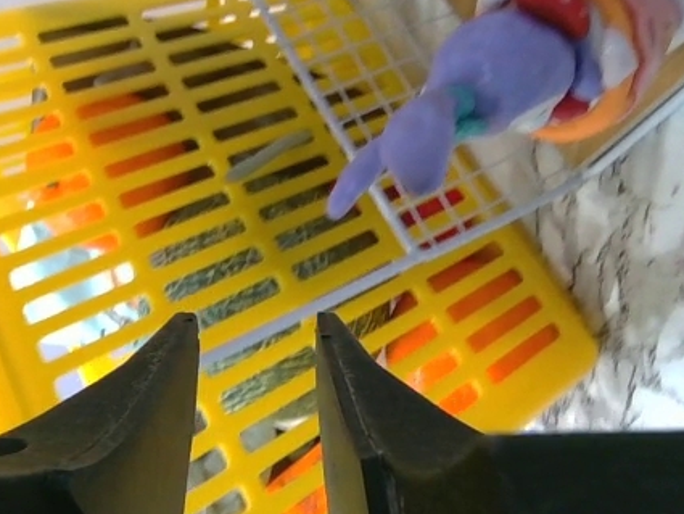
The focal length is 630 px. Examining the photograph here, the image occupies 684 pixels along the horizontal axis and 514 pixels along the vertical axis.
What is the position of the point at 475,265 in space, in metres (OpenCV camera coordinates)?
(0.057, 0.003, 0.282)

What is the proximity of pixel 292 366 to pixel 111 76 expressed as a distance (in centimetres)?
15.1

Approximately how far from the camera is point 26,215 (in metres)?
0.23

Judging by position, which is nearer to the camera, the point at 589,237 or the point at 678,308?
the point at 678,308

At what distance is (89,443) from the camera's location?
0.07 meters

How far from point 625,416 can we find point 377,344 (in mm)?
129

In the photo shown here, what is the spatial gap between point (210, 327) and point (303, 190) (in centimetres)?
7.4

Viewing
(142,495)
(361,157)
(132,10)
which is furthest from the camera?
(132,10)

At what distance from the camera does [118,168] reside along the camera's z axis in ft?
0.83

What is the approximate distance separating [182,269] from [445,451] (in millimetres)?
186

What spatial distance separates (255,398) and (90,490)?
0.17 metres

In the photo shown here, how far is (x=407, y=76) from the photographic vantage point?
31.9 cm

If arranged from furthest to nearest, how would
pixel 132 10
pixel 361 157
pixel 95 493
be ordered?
pixel 132 10
pixel 361 157
pixel 95 493

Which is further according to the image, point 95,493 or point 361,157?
point 361,157

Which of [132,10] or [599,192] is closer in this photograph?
[599,192]

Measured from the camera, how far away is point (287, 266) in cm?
25.4

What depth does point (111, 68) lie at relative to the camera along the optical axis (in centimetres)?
27.4

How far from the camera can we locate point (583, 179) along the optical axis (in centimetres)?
24.6

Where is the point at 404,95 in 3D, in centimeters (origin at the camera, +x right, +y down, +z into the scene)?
(3.0, -7.8, 30.9)

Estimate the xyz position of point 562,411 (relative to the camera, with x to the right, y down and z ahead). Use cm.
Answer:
(11.5, 8.1, 34.3)

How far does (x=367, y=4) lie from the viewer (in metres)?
0.33

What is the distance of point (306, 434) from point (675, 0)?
0.567 feet

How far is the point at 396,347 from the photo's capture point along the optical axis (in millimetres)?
258
